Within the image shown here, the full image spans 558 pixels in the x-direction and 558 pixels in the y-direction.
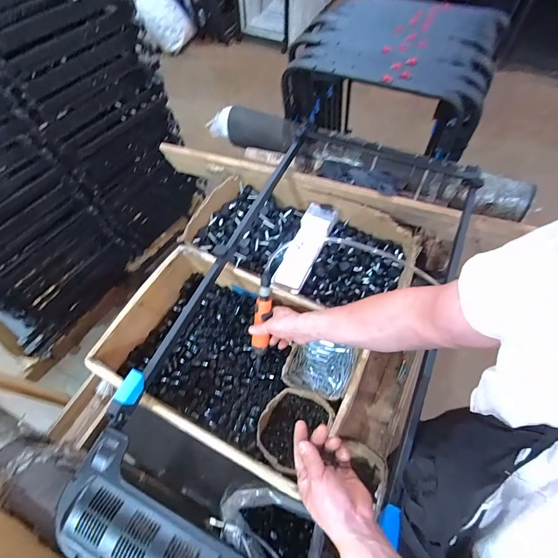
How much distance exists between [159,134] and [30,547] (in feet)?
4.962

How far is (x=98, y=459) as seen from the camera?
0.576m

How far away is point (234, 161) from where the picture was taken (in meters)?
0.981

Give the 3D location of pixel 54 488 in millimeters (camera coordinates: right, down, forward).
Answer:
(-390, 364, 581)

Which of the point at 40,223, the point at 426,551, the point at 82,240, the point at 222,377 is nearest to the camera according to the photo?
the point at 426,551

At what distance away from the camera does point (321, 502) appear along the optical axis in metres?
0.449

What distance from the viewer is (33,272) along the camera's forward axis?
151.9 centimetres

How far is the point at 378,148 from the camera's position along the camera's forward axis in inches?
36.47

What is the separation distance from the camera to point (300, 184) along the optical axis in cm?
94.6

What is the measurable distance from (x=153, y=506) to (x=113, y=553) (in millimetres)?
75

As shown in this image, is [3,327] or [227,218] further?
[3,327]

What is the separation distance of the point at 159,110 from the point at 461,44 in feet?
3.863

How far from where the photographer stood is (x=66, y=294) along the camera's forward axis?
153.8 centimetres

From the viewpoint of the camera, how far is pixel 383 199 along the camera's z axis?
0.890m

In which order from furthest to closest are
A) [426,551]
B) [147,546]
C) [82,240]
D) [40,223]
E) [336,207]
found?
[82,240] > [40,223] > [336,207] > [147,546] > [426,551]

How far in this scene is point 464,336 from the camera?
41.9cm

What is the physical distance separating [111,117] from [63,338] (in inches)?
40.65

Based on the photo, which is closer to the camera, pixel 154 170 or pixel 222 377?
pixel 222 377

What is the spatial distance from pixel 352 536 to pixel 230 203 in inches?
34.05

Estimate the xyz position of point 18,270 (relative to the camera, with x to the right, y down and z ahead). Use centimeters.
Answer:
(-114.7, -3.9, 147.3)

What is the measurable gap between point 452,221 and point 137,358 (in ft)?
2.889

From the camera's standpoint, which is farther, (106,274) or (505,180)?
(106,274)

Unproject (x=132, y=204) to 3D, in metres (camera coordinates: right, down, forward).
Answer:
(-0.787, -0.398, 1.795)
